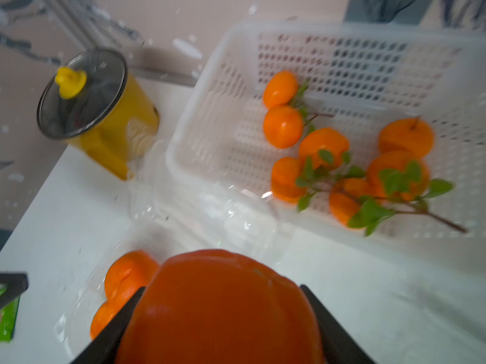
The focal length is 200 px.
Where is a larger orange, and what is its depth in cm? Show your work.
Position in the image: (326, 138)
Edges: (313, 167), (334, 129)
Size in the image = √((334 - 313)² + (167 - 129)²) = 43 px
True size ≈ 5.6 cm
Distance from the camera = focal length · true size / size in the image = 200 · 5.6 / 43 = 26.0 cm
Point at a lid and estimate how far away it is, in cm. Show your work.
Position in the image: (81, 95)
Edges: (49, 137), (113, 50)
Size in the image = √((113 - 49)² + (137 - 50)²) = 108 px
True size ≈ 16.9 cm
Distance from the camera = focal length · true size / size in the image = 200 · 16.9 / 108 = 31.3 cm
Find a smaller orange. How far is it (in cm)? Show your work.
Position in the image: (282, 87)
Edges: (269, 81), (290, 99)
Size in the image = √((290 - 269)² + (99 - 81)²) = 28 px
True size ≈ 4.3 cm
Distance from the camera = focal length · true size / size in the image = 200 · 4.3 / 28 = 30.7 cm
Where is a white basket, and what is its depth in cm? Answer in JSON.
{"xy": [381, 73], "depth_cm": 29.1}
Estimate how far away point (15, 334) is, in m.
0.350
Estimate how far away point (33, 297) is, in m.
0.366
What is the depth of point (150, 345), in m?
0.061
